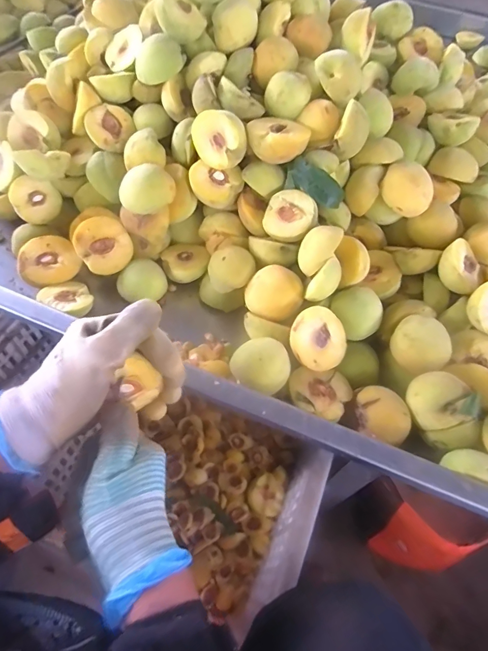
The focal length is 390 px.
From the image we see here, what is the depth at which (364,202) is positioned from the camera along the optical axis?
451 millimetres

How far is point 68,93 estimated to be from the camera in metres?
0.505

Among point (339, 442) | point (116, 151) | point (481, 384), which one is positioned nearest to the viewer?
point (339, 442)

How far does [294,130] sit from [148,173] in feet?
0.552

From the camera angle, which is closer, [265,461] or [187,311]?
[187,311]

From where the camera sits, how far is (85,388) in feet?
0.925

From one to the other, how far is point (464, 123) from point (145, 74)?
38.8cm

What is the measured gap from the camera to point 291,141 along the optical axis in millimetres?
415

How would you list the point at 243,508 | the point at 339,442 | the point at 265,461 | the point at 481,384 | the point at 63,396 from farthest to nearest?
the point at 265,461
the point at 243,508
the point at 481,384
the point at 339,442
the point at 63,396

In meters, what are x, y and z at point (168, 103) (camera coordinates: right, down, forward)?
(-0.092, -0.268, 0.477)

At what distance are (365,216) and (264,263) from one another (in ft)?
0.478

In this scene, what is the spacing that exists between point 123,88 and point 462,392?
1.708 ft

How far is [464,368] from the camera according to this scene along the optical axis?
1.319ft

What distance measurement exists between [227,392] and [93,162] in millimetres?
337

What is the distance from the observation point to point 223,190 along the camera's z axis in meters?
0.454

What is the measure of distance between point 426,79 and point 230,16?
10.17 inches

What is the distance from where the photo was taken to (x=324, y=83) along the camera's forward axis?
0.458 meters

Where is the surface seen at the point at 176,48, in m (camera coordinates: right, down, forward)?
(-0.079, -0.323, 0.459)

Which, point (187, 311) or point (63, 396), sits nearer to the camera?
point (63, 396)

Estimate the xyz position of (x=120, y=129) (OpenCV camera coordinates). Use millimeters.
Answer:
(-154, -245, 493)

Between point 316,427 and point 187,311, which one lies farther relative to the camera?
point 187,311

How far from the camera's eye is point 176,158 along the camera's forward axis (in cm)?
48.0

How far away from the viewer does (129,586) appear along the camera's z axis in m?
0.245
